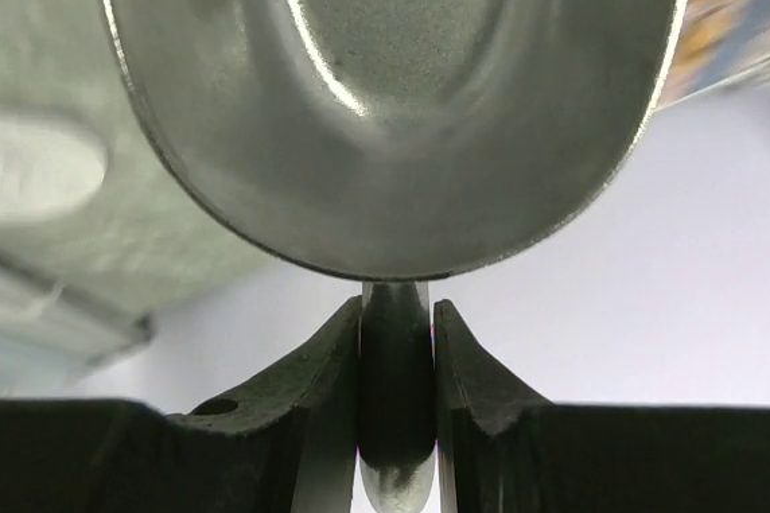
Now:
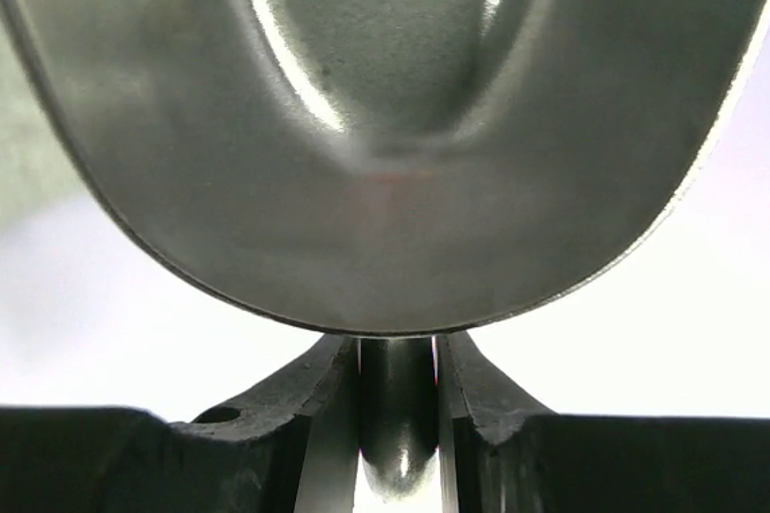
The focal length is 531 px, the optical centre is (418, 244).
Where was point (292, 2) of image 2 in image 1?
moved
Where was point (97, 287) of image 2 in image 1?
hidden
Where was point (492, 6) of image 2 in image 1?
moved
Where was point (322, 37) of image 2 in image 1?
moved
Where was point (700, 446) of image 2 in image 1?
on the gripper
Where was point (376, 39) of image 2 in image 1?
moved
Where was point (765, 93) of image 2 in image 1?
out of view
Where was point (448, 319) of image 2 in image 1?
moved
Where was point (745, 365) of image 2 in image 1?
out of view
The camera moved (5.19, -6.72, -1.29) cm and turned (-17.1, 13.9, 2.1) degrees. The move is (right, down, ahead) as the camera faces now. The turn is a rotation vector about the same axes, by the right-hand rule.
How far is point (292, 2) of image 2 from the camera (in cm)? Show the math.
Same point in image 1: it moved, so can't triangulate
Estimated depth ≈ 10.6 cm
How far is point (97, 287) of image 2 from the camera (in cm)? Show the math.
Same point in image 1: hidden, so can't triangulate
Estimated depth ≈ 49.5 cm
